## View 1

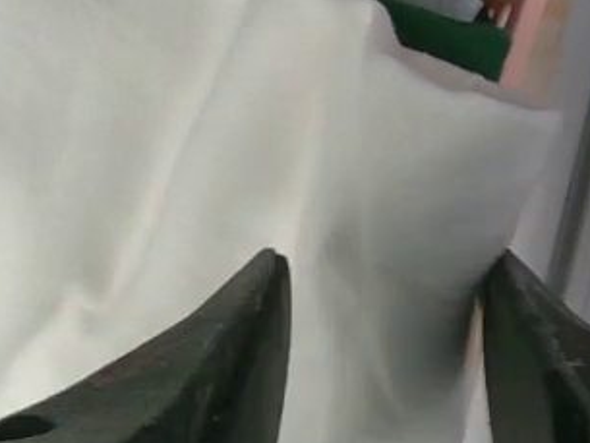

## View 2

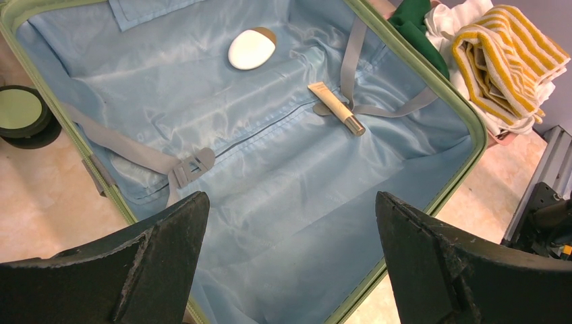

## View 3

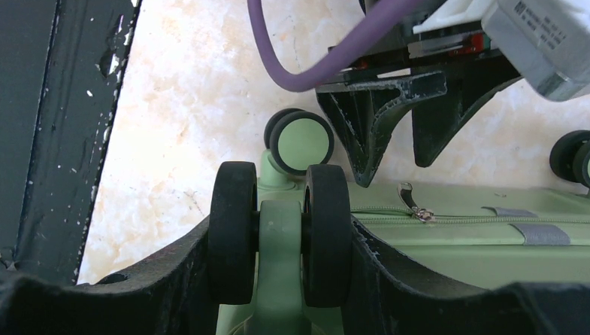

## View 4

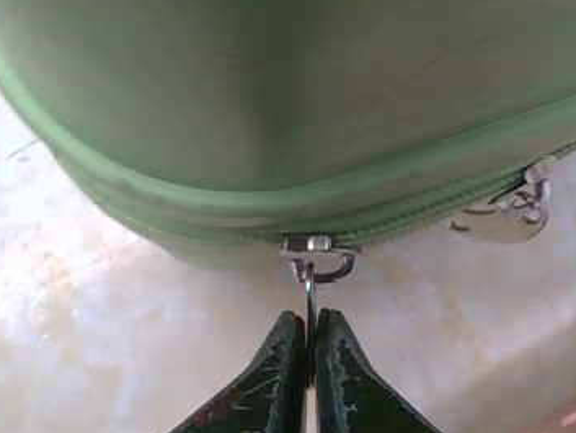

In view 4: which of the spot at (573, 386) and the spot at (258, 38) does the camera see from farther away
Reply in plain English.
The spot at (573, 386) is further.
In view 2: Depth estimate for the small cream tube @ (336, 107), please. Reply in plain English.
Roughly 44.5 centimeters from the viewpoint.
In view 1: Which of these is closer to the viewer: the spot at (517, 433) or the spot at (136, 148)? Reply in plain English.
The spot at (517, 433) is closest.
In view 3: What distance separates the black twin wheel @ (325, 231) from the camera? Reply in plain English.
10.5 centimeters from the camera.
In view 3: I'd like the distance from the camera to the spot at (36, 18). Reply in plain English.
Depth: 27.5 centimeters.
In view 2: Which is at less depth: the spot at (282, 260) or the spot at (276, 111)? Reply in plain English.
Pretty sure it's the spot at (282, 260).
